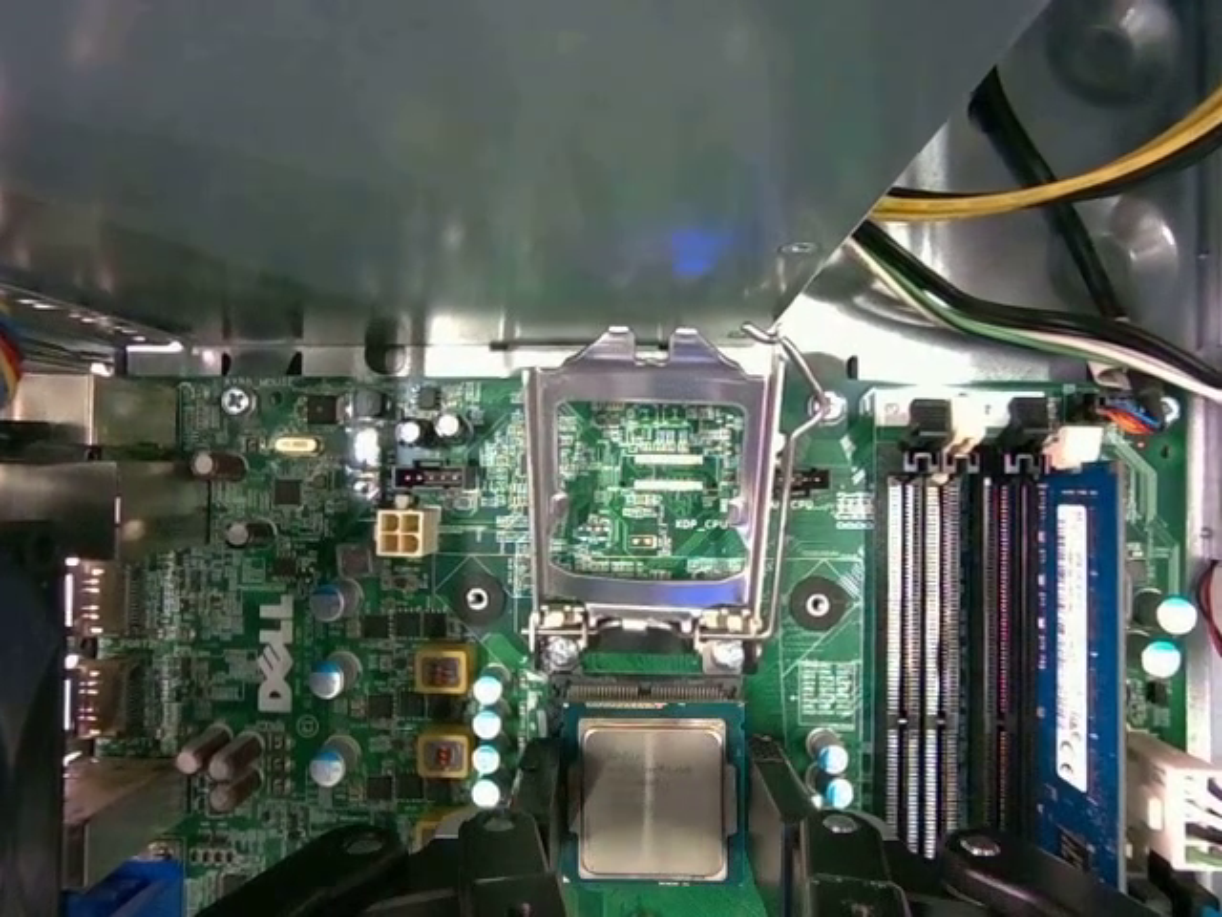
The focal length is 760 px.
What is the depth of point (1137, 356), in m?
0.16
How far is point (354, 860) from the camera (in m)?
0.10
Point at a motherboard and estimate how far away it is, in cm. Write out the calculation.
Position in the image: (354, 660)
Endpoints: (91, 645), (1181, 651)
Size in pixels = sqrt((1181 - 91)^2 + (651 - 645)^2) = 1090 px
Real size ≈ 23.8 cm
Distance from the camera = focal length * real size / size in pixels = 760 * 23.8 / 1090 = 16.6 cm
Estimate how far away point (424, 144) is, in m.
0.07
